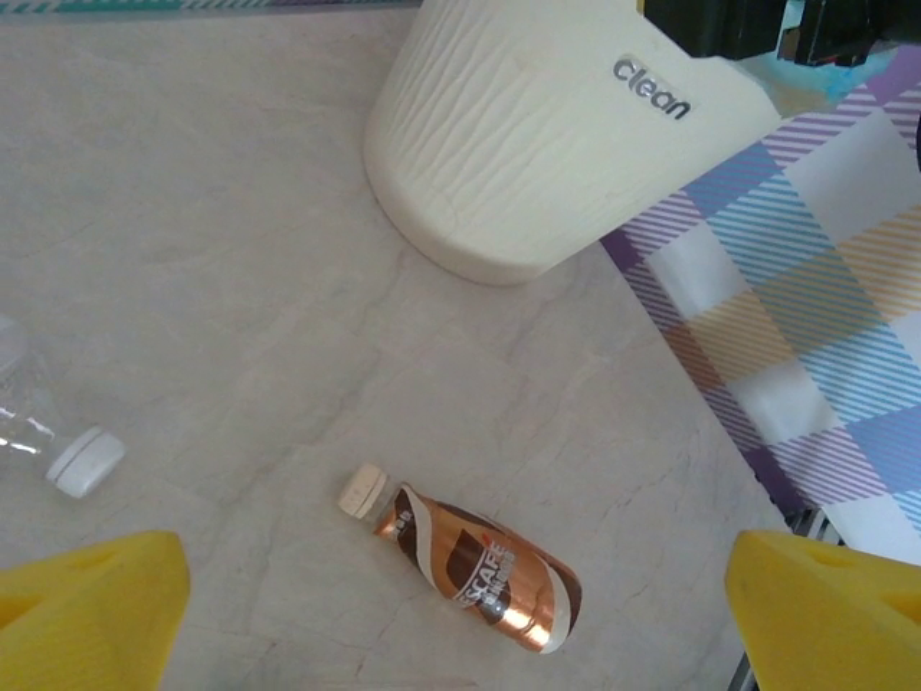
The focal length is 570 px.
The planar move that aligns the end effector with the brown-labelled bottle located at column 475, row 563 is 1cm to the right and 19cm down.
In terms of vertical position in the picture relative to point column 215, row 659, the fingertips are further up.
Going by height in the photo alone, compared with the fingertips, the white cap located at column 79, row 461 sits higher.
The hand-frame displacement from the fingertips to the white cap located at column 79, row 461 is 17cm to the left, 9cm down and 14cm forward.
